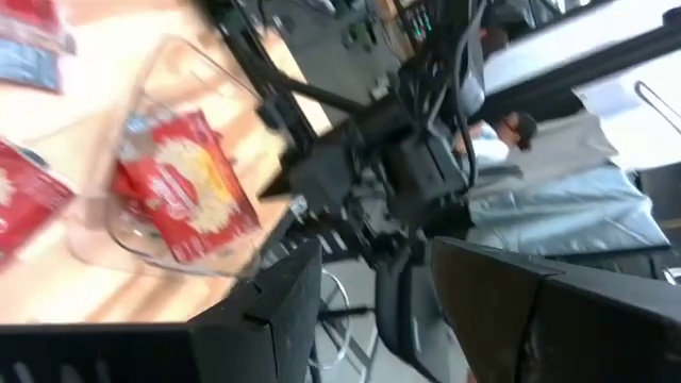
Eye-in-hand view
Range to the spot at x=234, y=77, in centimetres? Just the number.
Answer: 62
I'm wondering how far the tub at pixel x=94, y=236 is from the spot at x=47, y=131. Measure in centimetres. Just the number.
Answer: 12
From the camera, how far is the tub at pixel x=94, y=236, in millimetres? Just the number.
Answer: 381
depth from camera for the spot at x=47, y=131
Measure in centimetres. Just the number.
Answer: 36
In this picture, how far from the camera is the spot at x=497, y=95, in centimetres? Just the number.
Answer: 55
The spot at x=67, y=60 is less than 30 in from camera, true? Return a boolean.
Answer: true
